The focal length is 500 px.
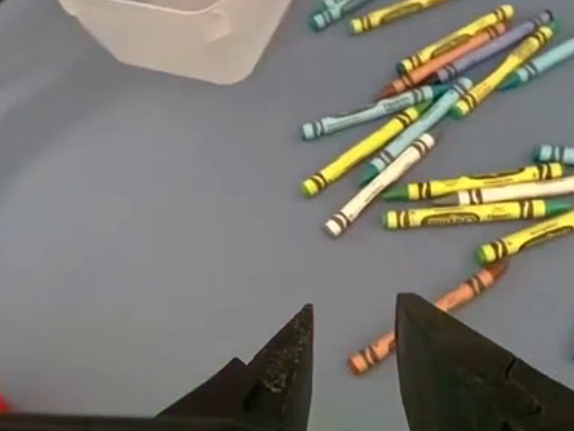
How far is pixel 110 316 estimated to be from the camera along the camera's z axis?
0.884 feet

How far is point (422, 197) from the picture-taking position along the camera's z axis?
263mm

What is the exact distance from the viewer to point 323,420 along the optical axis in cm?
22.5

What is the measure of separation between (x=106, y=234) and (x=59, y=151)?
3.05 inches

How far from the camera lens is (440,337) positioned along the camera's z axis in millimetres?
81

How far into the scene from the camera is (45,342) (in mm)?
270

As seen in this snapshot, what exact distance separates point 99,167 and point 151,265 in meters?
0.082

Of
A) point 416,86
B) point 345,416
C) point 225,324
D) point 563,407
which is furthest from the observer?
point 416,86

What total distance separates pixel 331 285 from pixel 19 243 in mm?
192

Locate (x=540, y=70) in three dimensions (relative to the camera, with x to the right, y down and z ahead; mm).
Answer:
(144, -82, 280)

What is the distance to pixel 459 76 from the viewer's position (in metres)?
0.294

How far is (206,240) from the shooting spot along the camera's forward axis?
0.914 ft

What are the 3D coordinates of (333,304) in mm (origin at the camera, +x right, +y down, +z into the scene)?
(23, 44, 249)

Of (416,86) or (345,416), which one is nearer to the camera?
(345,416)

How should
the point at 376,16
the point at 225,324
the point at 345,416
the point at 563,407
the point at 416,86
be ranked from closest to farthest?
the point at 563,407, the point at 345,416, the point at 225,324, the point at 416,86, the point at 376,16

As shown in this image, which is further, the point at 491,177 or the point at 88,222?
the point at 88,222

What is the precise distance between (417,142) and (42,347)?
0.232 meters

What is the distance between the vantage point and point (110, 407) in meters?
0.247

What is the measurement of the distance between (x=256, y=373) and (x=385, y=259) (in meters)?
0.194

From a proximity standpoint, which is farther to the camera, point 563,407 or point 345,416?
point 345,416

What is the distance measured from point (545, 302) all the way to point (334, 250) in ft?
0.341

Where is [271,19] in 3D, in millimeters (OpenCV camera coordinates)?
(-10, -127, 327)

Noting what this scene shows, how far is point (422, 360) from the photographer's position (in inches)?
3.31
